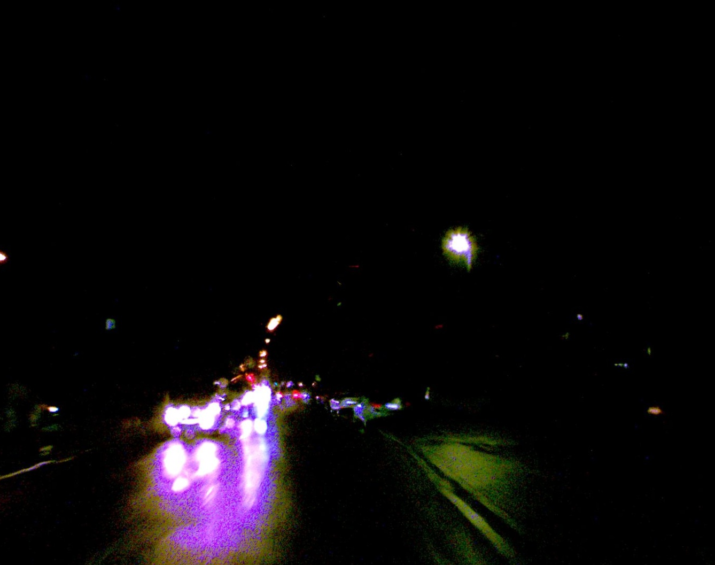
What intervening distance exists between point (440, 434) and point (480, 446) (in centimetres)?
434

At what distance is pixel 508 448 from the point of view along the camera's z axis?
12901 mm

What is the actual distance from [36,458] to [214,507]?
665 cm

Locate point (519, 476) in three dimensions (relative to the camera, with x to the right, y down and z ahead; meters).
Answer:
(2.65, 3.09, 8.41)

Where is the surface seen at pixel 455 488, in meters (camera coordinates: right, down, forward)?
(1.44, 2.93, 7.38)

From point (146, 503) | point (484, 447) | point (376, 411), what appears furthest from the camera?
point (376, 411)

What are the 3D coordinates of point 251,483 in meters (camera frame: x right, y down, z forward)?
(-1.65, 3.10, 7.74)

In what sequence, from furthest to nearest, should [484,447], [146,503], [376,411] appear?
[376,411]
[484,447]
[146,503]

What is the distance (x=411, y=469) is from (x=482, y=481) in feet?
5.78

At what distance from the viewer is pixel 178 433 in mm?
16061

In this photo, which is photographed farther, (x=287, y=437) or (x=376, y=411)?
(x=376, y=411)

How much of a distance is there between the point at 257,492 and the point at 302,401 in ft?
189

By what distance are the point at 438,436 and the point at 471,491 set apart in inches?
411

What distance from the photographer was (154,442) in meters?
14.2

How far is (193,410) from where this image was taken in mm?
16504

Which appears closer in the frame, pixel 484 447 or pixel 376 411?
pixel 484 447

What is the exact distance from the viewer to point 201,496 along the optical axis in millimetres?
6816

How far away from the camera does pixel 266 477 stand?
8217mm

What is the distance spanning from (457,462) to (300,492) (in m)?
4.13

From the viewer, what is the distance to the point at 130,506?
616cm

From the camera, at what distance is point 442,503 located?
6.52m

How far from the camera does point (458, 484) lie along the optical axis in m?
7.58
